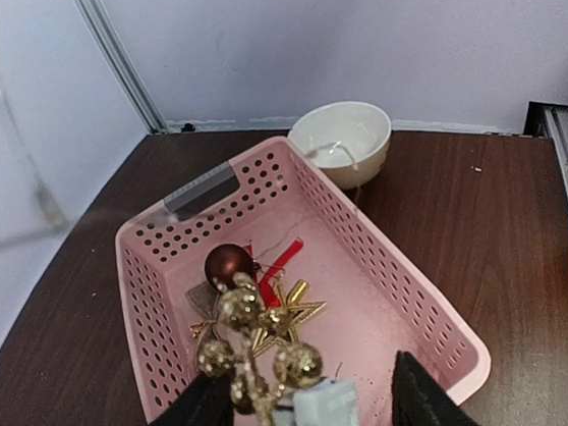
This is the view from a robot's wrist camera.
Operator: Looking across the image horizontally, which side of the gripper fingers is the dark red ball on?
(a) left
(b) right
Robot: a
Operator: Assuming the gripper stays put, which way should the white bowl at (339, 130) be moved to align with it? Pick left or right.
(a) left
(b) right
Robot: a
Operator: If the robot picked up the pink basket at (385, 309), which horizontal direction would it need to carry it to reach the dark red ball?
(a) left
(b) right
Robot: a
Operator: Toward the pink basket at (385, 309): does the white bowl at (339, 130) go closer to the camera or farther from the camera?
(a) farther
(b) closer
Robot: b
Operator: Which vertical direction in the frame gets the white bowl at (339, 130) over to the dark red ball?
(a) up
(b) down
Robot: b
Operator: On the screen, to get to the pink basket at (385, 309), which vertical direction does the white bowl at (339, 130) need to take?
(a) up
(b) down
Robot: b
